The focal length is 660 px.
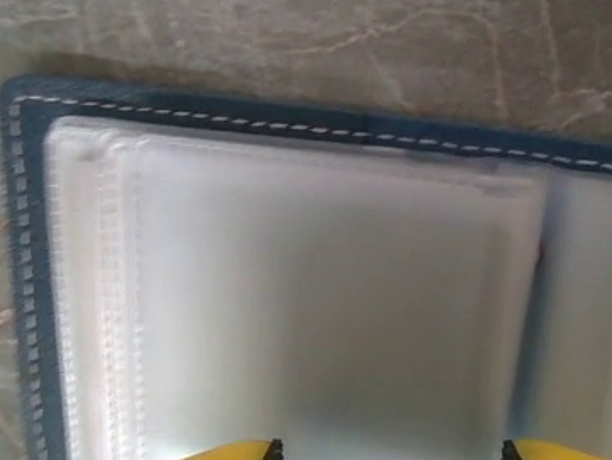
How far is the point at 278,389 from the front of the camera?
0.350 feet

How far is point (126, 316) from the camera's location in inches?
4.39

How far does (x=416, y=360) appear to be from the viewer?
0.322 ft

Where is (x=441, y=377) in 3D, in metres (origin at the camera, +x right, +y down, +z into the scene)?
(0.020, 0.022, 0.098)

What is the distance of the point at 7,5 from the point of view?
4.25 inches

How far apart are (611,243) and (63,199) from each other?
0.086 m

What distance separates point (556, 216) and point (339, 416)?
0.046m

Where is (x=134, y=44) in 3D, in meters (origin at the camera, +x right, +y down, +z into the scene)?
(-0.025, -0.028, 0.103)

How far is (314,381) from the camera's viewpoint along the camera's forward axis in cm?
10.5

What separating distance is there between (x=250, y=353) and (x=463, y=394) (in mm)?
34

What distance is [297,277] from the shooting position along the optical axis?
0.331 feet

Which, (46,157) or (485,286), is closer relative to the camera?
(485,286)

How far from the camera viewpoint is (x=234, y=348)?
10.7 centimetres

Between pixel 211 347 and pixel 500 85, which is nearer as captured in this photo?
pixel 500 85

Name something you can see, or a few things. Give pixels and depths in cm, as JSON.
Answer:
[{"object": "card holder", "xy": [21, 294], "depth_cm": 12.4}]

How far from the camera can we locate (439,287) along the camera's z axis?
0.094 m
